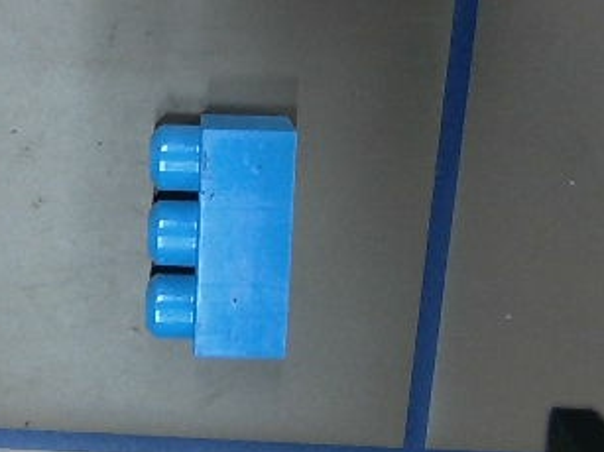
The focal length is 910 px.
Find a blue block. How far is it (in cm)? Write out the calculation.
Position in the image: (223, 228)
Opposite edges: (215, 357), (225, 117)
Size in the image = sqrt((225 - 215)^2 + (357 - 117)^2) = 240 px
True size: about 9.8 cm
Distance = focal length * true size / size in the image = 910 * 9.8 / 240 = 37.2 cm
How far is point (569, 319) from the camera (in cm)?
40.6
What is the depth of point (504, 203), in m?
0.395
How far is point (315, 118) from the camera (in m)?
0.386
